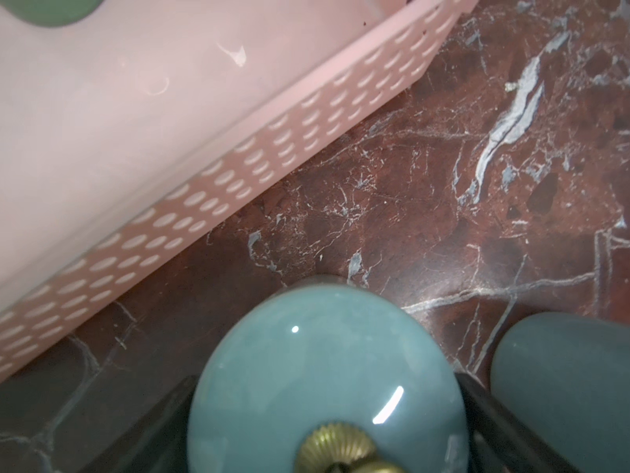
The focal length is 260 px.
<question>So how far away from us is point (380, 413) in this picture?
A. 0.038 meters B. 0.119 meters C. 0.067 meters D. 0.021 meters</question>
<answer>C. 0.067 meters</answer>
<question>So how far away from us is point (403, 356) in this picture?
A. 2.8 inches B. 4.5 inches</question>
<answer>A. 2.8 inches</answer>
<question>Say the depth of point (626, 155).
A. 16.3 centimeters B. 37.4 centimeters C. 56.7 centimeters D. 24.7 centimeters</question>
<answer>A. 16.3 centimeters</answer>
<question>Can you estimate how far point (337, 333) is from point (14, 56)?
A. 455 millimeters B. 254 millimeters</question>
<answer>B. 254 millimeters</answer>
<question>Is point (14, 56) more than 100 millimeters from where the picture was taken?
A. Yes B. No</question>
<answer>A. Yes</answer>
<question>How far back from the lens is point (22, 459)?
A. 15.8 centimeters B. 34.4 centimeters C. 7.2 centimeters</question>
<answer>A. 15.8 centimeters</answer>
